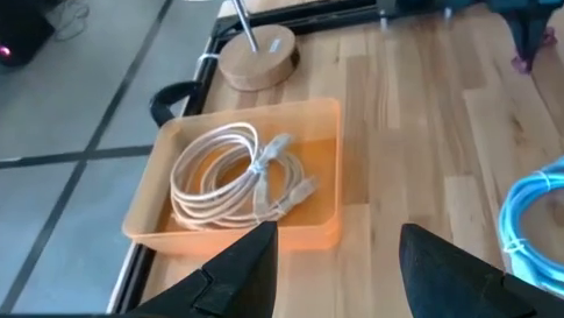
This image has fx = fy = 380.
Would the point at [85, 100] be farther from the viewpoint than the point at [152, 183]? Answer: yep
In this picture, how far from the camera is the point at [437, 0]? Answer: around 63.8 cm
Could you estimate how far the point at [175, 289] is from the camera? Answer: around 6.8 cm
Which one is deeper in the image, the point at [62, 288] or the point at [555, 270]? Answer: the point at [62, 288]
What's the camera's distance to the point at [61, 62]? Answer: around 311.1 cm
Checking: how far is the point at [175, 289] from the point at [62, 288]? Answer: around 189.7 cm
